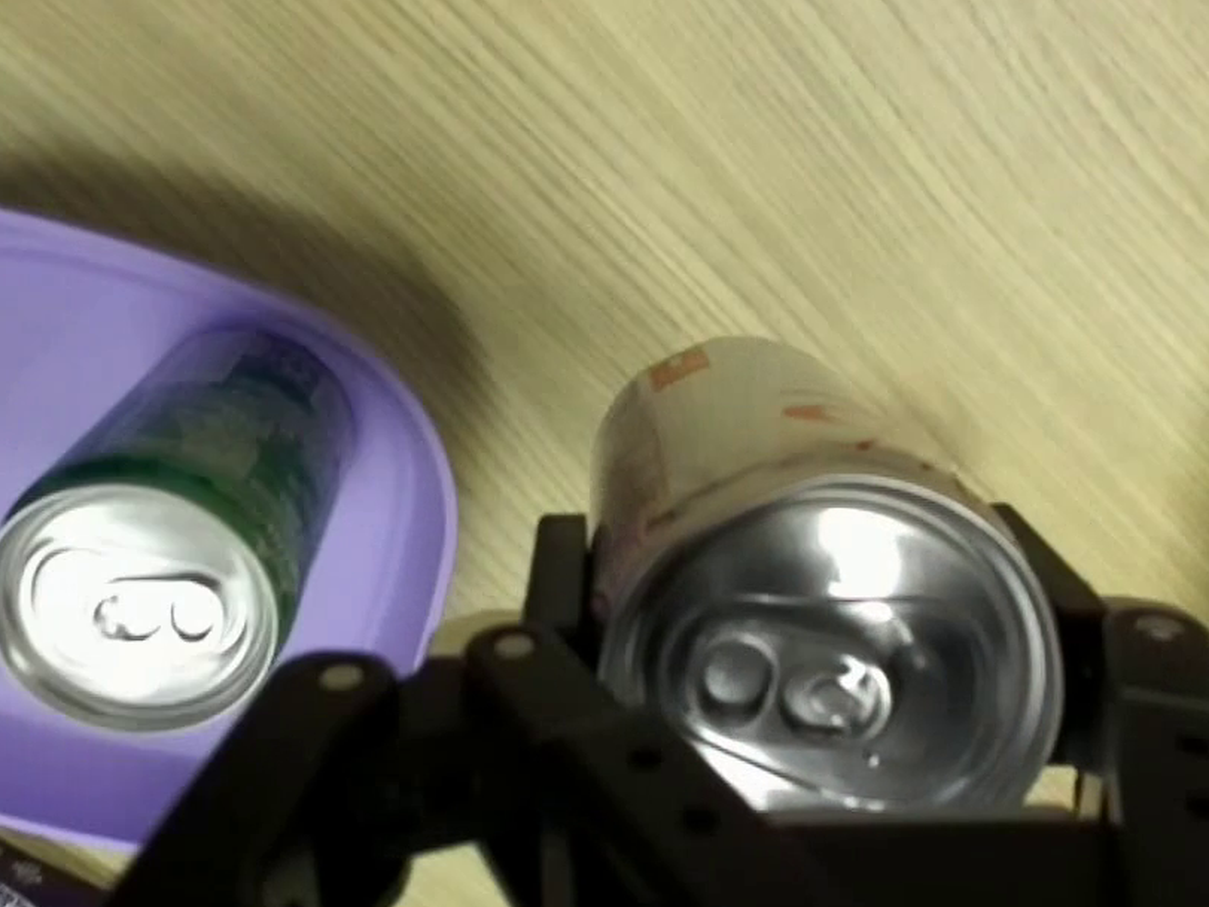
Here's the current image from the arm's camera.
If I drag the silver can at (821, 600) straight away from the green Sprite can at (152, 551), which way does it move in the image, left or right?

right

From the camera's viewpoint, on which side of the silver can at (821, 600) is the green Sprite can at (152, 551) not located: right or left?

right

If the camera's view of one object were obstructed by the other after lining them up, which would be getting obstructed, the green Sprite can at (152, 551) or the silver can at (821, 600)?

the green Sprite can

